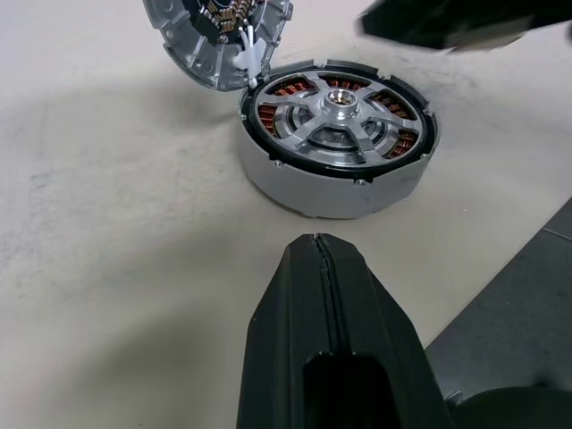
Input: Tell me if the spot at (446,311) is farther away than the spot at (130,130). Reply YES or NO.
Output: NO.
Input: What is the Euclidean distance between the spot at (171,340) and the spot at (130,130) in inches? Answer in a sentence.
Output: From the spot at (171,340) to the spot at (130,130) it is 5.0 inches.
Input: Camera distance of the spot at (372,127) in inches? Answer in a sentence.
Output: The spot at (372,127) has a depth from the camera of 6.7 inches.
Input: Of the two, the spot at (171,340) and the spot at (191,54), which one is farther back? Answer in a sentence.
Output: Ranking the spot at (171,340) and the spot at (191,54) by depth, the farther comes out as the spot at (191,54).
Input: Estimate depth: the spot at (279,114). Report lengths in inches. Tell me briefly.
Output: The spot at (279,114) is at a depth of 6.7 inches.
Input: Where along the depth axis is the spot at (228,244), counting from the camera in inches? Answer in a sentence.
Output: Measured from the camera, the spot at (228,244) is 6.0 inches away.
